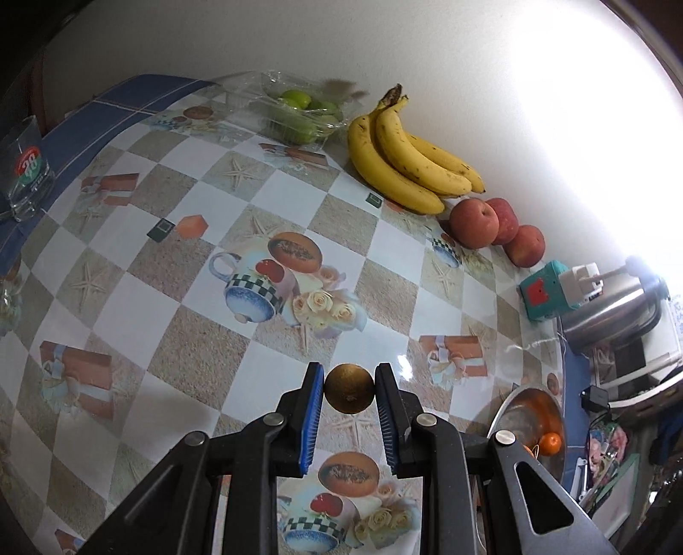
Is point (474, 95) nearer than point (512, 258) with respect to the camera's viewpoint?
Yes

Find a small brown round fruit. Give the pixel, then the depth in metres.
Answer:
(349, 387), 0.114 metres

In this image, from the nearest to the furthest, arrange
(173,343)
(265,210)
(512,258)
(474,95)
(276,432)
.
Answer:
(276,432)
(173,343)
(265,210)
(474,95)
(512,258)

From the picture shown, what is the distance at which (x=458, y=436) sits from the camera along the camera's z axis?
0.207 ft

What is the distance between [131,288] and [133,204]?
97 mm

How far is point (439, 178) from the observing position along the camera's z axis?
29.0 centimetres

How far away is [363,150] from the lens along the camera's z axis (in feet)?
0.95

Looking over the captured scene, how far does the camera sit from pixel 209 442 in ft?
0.20

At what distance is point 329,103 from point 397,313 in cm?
32.6

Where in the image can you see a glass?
(26, 171)

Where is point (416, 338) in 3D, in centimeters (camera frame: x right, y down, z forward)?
(6.9, 3.7, 24.9)

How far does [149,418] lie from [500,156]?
0.56 metres

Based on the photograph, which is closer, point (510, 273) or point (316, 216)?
point (316, 216)

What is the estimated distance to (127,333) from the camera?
15.0cm

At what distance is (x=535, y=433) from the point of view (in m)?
0.26

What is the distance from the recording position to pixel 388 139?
276mm

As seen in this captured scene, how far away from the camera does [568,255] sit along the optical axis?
1.410 feet

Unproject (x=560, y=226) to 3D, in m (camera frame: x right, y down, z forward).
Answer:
(0.439, -0.153, 0.386)
